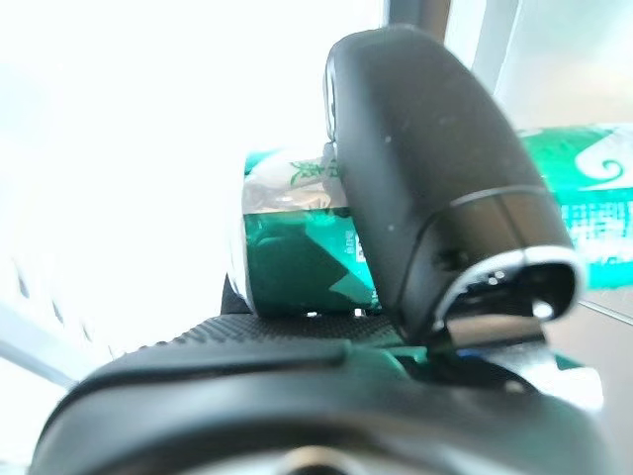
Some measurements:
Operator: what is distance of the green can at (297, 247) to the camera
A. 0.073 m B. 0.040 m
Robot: A.
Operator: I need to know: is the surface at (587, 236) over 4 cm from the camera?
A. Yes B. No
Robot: A.
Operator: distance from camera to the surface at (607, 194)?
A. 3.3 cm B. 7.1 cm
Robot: B.
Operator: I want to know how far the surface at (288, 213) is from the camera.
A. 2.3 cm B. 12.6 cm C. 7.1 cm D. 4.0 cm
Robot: C.
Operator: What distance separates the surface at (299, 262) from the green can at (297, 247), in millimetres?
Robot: 4 mm
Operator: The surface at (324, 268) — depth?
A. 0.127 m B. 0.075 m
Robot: B.
